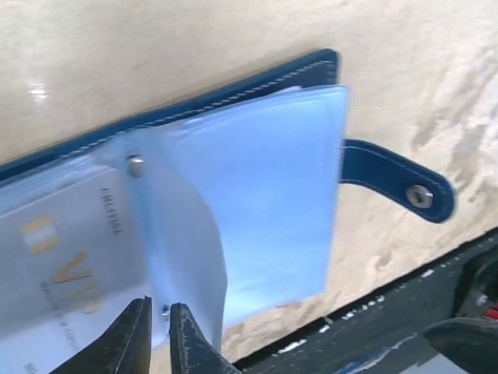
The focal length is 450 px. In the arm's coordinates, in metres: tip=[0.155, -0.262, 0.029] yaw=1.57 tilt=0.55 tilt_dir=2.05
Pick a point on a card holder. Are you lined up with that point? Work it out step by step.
Card holder: at (172, 207)
Where the gripper would land: (142, 287)
Gap right in the picture ≈ 0.007 m
Gap up in the picture ≈ 0.035 m
Picture right, in the arm's axes = (cos(yaw), sin(yaw)) = (cos(1.57), sin(1.57)) = (0.001, 1.000)
Picture up, in the arm's axes = (-sin(yaw), cos(yaw)) = (-1.000, 0.001)
Move = gap right × picture right + gap up × picture up = 0.007 × (0.001, 1.000) + 0.035 × (-1.000, 0.001) = (-0.035, 0.007) m
Target = tip + move = (0.155, -0.262) + (-0.035, 0.007) = (0.120, -0.255) m
Length of the move = √((-0.035)² + 0.007²) = 0.036 m
Lined up (within 0.02 m)? 0.036 ≥ 0.02, so no
